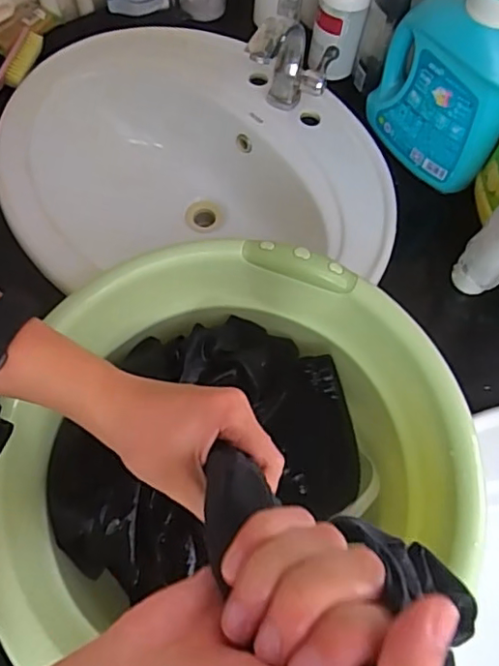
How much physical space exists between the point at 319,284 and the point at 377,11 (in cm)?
43.1

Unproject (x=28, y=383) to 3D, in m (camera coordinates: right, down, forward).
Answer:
(-0.137, 0.030, 0.354)

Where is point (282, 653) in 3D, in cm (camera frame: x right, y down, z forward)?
(1.0, 10.0, 19.4)

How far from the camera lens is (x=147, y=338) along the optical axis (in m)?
0.54

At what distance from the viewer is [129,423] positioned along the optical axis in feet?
1.16

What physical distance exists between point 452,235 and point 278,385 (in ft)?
1.43

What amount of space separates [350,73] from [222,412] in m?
0.65

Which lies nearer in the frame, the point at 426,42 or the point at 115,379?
the point at 115,379

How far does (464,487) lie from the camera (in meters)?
0.43

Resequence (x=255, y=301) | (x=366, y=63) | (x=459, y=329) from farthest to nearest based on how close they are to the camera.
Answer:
(x=366, y=63)
(x=459, y=329)
(x=255, y=301)

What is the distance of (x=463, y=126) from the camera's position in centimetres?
63.0

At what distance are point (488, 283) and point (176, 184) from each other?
0.47 meters

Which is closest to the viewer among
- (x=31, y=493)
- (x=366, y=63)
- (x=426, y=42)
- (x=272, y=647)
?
(x=272, y=647)

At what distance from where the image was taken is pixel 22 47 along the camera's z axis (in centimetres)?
73.3

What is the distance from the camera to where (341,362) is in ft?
1.79

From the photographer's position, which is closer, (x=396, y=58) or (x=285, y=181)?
(x=396, y=58)

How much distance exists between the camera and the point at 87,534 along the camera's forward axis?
0.45 meters

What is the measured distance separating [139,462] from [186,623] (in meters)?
0.14

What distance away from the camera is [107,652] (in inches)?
8.48

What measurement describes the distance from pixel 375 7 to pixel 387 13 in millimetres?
21

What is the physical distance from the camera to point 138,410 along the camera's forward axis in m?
0.35

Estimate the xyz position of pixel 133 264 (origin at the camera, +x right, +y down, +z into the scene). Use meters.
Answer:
(-0.099, -0.060, 0.478)

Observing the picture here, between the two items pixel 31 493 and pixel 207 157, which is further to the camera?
pixel 207 157
